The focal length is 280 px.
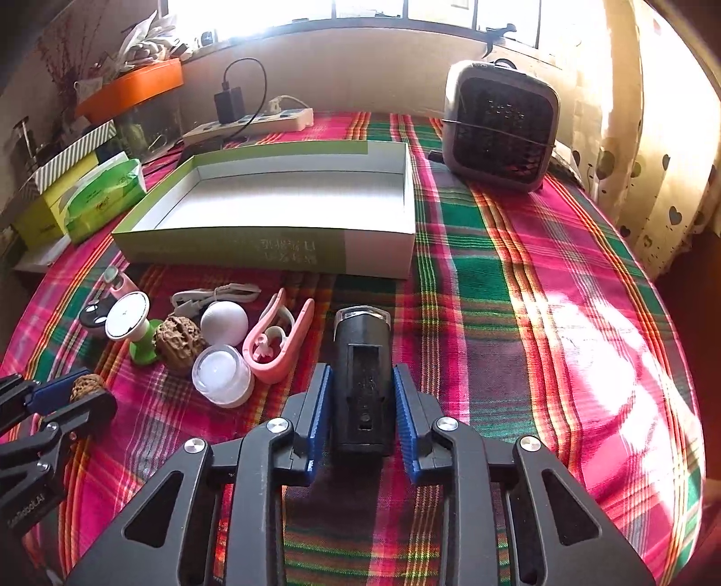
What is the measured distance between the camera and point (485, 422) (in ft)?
0.37

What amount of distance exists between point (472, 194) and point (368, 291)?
16.3 cm

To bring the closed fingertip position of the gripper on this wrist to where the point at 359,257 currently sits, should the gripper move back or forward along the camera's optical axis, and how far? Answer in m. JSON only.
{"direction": "forward", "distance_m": 0.028}

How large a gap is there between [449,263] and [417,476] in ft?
0.46

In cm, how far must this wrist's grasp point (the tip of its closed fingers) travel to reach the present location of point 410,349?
2.9

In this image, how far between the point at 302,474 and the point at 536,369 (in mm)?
129

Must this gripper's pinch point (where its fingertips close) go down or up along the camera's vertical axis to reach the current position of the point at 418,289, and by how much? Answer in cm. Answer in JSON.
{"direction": "up", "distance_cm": 4.4}

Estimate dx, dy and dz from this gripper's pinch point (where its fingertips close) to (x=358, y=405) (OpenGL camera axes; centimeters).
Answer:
(-0.1, -0.4, 2.5)

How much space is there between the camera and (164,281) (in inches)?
6.65

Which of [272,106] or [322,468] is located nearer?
[322,468]

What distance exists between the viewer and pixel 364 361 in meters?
0.11

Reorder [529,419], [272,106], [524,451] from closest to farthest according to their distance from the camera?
1. [524,451]
2. [529,419]
3. [272,106]

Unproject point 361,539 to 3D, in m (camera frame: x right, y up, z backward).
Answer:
(0.001, -0.095, -0.081)

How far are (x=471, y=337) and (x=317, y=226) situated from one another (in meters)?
0.10

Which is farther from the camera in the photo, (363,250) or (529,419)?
(363,250)

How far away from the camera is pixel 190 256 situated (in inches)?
6.73

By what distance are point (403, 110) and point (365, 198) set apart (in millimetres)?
402

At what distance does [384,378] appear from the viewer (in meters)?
0.11

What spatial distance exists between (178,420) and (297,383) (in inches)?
2.68

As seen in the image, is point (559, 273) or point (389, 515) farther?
point (559, 273)

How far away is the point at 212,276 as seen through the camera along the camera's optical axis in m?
0.17

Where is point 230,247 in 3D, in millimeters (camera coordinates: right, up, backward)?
(-82, 35, -161)

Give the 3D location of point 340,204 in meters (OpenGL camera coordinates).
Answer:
(-0.015, 0.081, -0.219)

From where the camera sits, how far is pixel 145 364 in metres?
0.13

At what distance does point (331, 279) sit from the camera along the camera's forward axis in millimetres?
168

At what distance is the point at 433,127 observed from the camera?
402 millimetres

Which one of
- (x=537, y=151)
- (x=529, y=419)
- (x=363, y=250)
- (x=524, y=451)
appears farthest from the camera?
(x=537, y=151)
